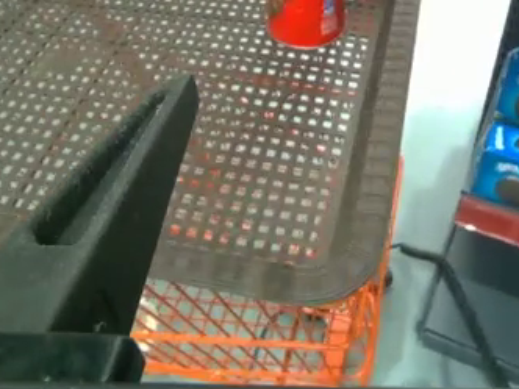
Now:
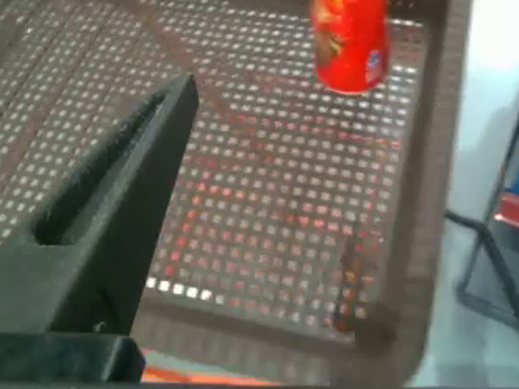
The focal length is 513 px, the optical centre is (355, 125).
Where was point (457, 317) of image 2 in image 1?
[417, 360]
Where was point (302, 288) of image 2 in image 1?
[247, 232]
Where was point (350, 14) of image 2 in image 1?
out of view
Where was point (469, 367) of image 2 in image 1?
out of view
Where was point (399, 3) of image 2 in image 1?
out of view
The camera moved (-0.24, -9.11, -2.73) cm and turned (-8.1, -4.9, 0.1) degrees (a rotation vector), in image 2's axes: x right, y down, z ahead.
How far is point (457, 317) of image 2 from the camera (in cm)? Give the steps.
In image 1: (417, 360)
Lens distortion: small
With the camera's turn undone = (417, 360) rotated by (8.1, 4.9, -0.1) degrees = (458, 279)
Parallax in y = 279 - 317 = -38 px
Pixels from centre = 279 - 125 = 154 px
Depth = (focal length * move down - pixels from centre * move ahead) / parallax = (513 * (-9.11) - 154 * (-2.73)) / (-38) = (-4673.43 - (-420.42)) / (-38) = -4253.01 / (-38) = 111.9 cm
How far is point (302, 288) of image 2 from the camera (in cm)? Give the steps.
In image 1: (247, 232)
Lens distortion: small
With the camera's turn undone = (247, 232) rotated by (8.1, 4.9, -0.1) degrees = (294, 157)
Parallax in y = 157 - 288 = -131 px
Pixels from centre = 157 - 125 = 32 px
Depth = (focal length * move down - pixels from centre * move ahead) / parallax = (513 * (-9.11) - 32 * (-2.73)) / (-131) = (-4673.43 - (-87.36)) / (-131) = -4586.07 / (-131) = 35.0 cm
